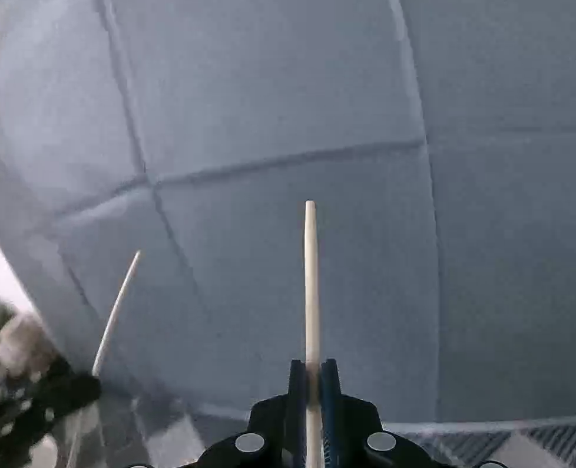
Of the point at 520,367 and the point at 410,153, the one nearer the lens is the point at 410,153.
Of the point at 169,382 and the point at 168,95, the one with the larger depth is the point at 169,382.
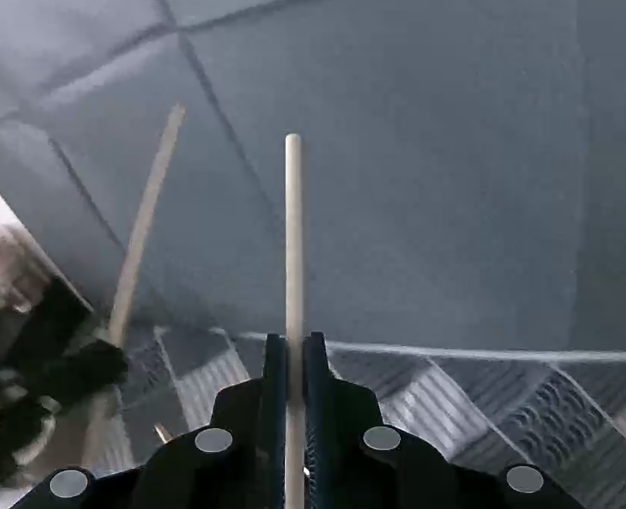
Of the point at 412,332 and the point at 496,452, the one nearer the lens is the point at 496,452.
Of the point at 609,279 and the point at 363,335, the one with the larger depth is the point at 363,335.
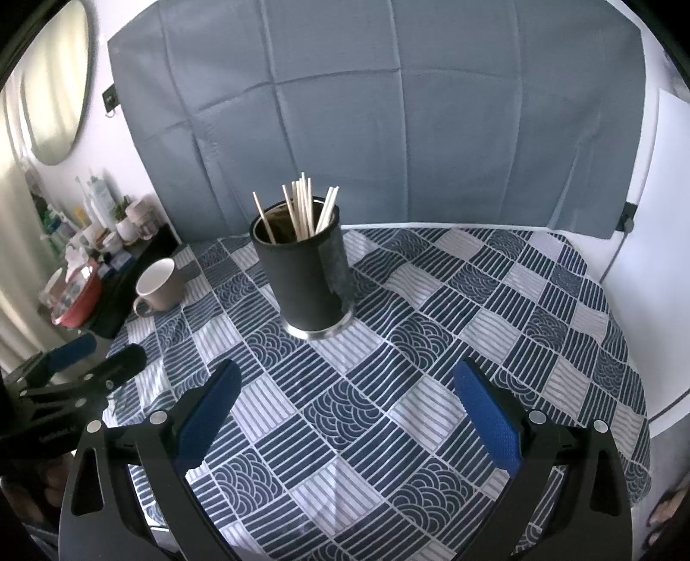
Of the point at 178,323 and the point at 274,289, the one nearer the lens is the point at 274,289.
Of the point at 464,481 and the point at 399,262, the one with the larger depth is the point at 399,262.
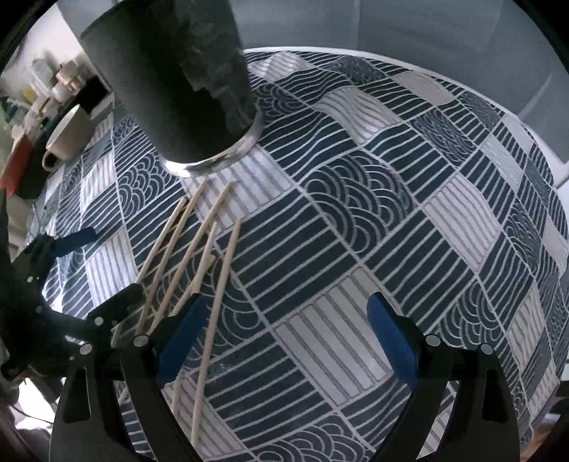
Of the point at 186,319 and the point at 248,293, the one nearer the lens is the point at 186,319.
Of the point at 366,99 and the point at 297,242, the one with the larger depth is the point at 366,99.
